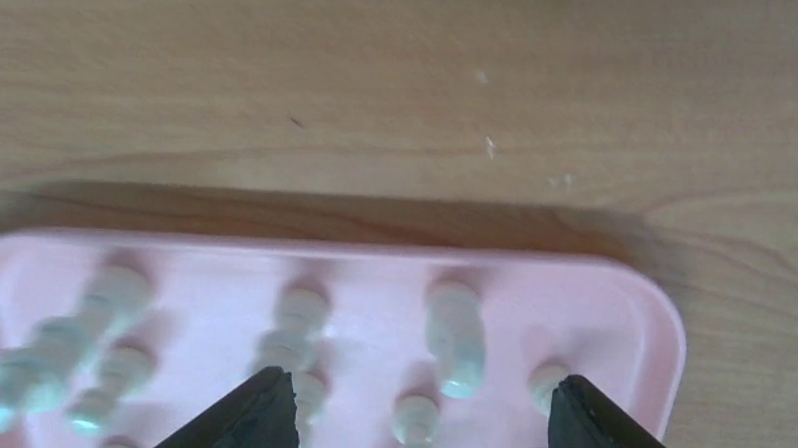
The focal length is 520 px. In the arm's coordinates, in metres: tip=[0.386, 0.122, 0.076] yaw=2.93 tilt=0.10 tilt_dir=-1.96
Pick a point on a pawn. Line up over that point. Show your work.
Pawn: pixel (413, 426)
Where the gripper would land: (425, 269)
Error right in the picture ~ -0.004 m
Error up in the picture ~ -0.054 m
Picture right, in the arm's axes = (cos(yaw), sin(yaw)) = (cos(2.93), sin(2.93)) = (-0.978, 0.210)
Picture up, in the arm's axes = (-sin(yaw), cos(yaw)) = (-0.210, -0.978)
Move = error right * picture right + error up * picture up = -0.004 * (-0.978, 0.210) + (-0.054) * (-0.210, -0.978) = (0.015, 0.052) m
Goal = tip + move = (0.386, 0.122) + (0.015, 0.052) = (0.401, 0.174) m
Distance to move = sqrt(0.015**2 + 0.052**2) = 0.054 m
Already lined up (within 0.02 m)? 0.054 >= 0.02, so no
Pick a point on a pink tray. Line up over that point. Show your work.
Pink tray: pixel (592, 314)
Where the gripper would land: (425, 269)
Error right in the picture ~ 0.052 m
Error up in the picture ~ -0.019 m
Picture right, in the arm's axes = (cos(yaw), sin(yaw)) = (cos(2.93), sin(2.93)) = (-0.978, 0.210)
Picture up, in the arm's axes = (-sin(yaw), cos(yaw)) = (-0.210, -0.978)
Move = error right * picture right + error up * picture up = 0.052 * (-0.978, 0.210) + (-0.019) * (-0.210, -0.978) = (-0.047, 0.030) m
Goal = tip + move = (0.386, 0.122) + (-0.047, 0.030) = (0.339, 0.152) m
Distance to move = sqrt((-0.047)**2 + 0.030**2) = 0.056 m
Already lined up (within 0.02 m)? 0.056 >= 0.02, so no
